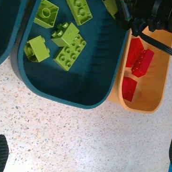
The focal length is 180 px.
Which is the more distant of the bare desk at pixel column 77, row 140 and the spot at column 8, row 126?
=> bare desk at pixel column 77, row 140
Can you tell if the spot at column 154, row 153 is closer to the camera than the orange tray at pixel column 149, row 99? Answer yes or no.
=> no
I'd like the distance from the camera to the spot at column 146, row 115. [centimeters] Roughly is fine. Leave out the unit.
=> 51
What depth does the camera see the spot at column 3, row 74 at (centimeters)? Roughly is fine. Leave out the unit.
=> 25
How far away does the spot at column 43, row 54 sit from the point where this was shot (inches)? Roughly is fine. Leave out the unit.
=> 10
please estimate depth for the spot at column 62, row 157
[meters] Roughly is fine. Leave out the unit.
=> 0.34
